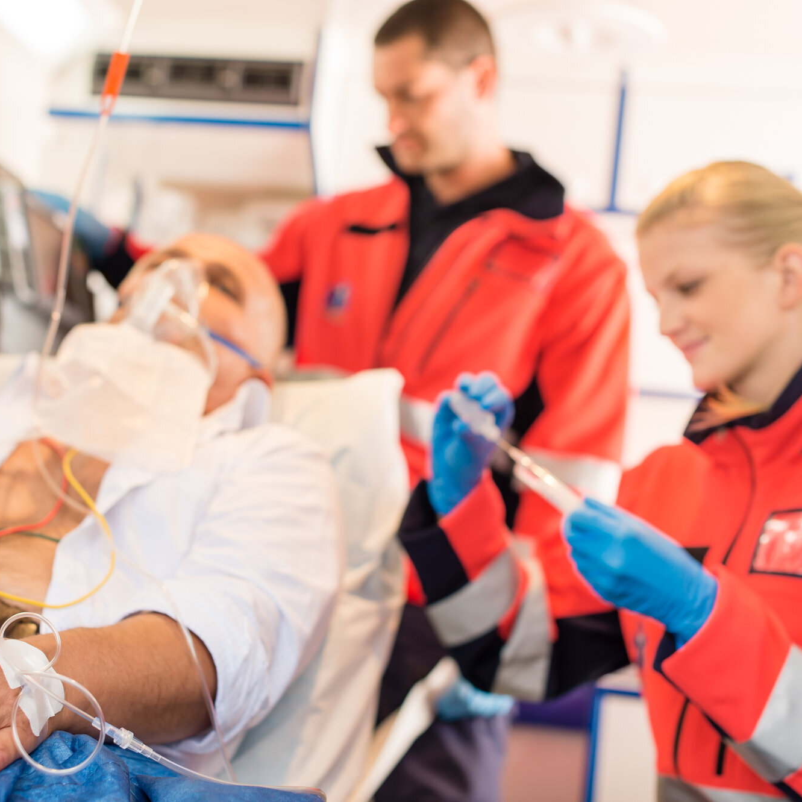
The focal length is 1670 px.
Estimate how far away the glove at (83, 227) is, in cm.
245.0
